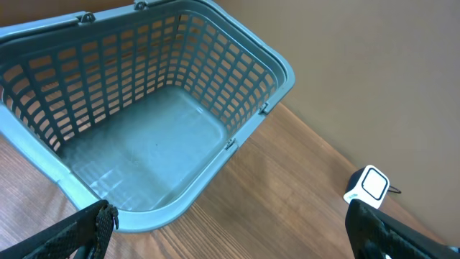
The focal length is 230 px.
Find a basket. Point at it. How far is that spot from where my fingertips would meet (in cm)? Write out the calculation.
Where the fingertips would meet: at (228, 212), depth ≈ 9.5 cm
Basket: at (144, 83), depth ≈ 56.9 cm
Forward = object depth − fingertip depth = 56.9 − 9.5 = 47.4 cm
Right of the fingertips ≈ -20.9 cm
Down from the fingertips ≈ -14.7 cm
Straight-line distance = √(forward² + right² + down²) = √(47.4² + (-20.9)² + (-14.7)²) = 53.8 cm
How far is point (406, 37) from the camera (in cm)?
57.7
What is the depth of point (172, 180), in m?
0.523
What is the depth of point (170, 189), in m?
0.512
